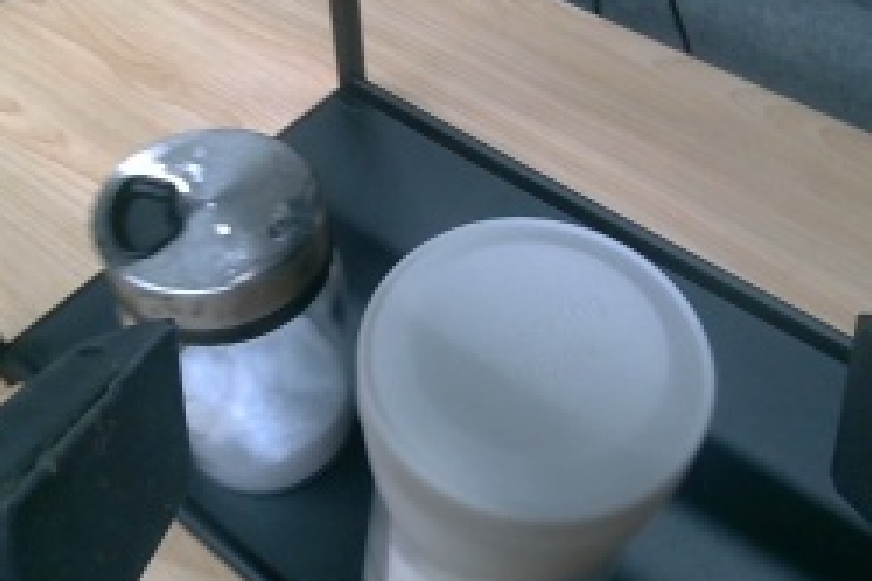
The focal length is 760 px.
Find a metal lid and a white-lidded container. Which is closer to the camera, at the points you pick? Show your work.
Metal lid: pixel (211, 218), depth: about 17.3 cm
White-lidded container: pixel (537, 362), depth: about 11.6 cm
Compare the depths: 11.6 < 17.3
Closer: white-lidded container
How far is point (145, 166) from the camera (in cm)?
18.3
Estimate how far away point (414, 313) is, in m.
0.12
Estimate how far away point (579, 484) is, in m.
0.10
